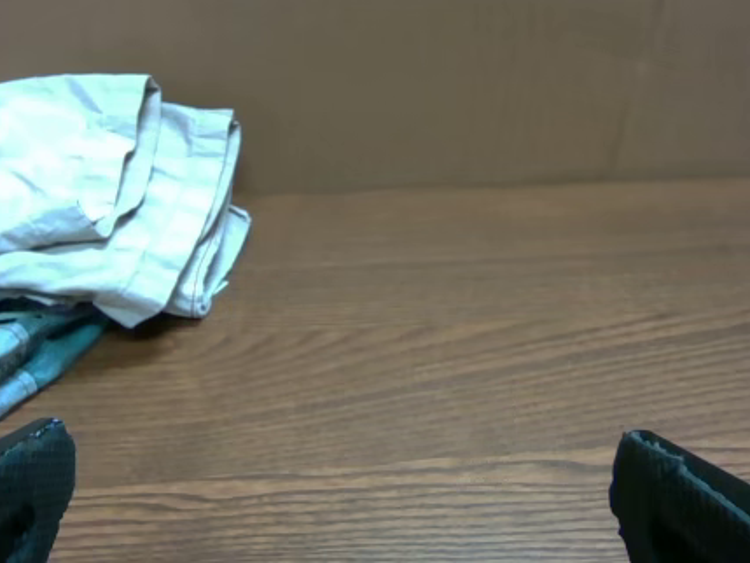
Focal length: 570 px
Along where the gripper points, the separation between its tips and the fabric located at (62, 205) is 9.4 in.
Compared with the fingertips, the fabric located at (62, 205) sits off to the side by 6.6 in left.
